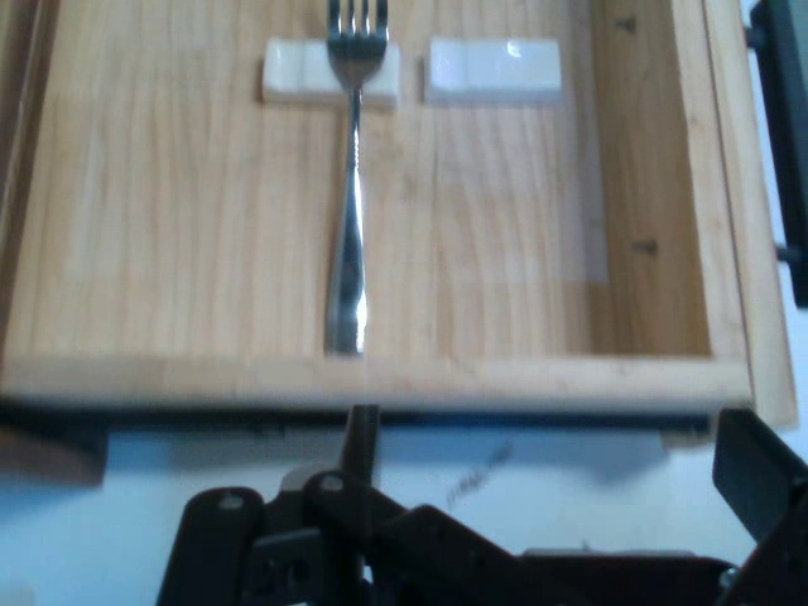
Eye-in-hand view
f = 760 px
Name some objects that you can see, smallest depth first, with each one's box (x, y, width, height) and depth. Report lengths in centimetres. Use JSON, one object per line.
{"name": "wooden drawer", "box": [0, 0, 795, 423], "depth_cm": 39.8}
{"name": "silver metal fork", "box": [326, 0, 63, 355], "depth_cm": 41.0}
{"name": "white rectangular block", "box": [263, 38, 137, 71], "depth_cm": 41.1}
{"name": "white rectangular block", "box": [424, 38, 139, 67], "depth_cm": 41.9}

